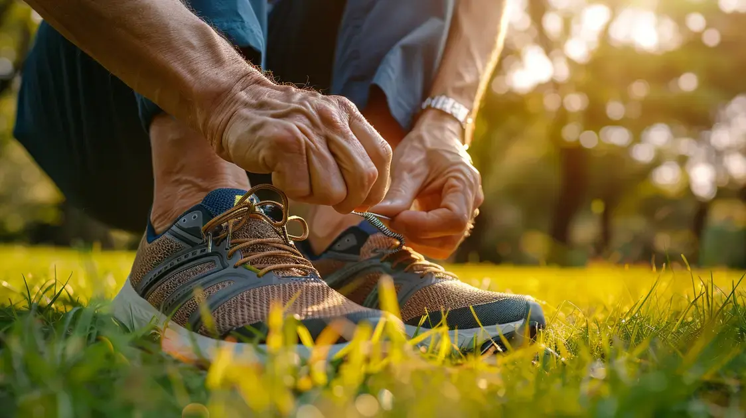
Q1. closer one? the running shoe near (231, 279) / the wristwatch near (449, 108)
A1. the running shoe

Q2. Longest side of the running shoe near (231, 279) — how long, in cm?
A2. ~25.7 centimetres

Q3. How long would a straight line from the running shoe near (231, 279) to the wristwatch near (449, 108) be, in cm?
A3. ~42.6 centimetres

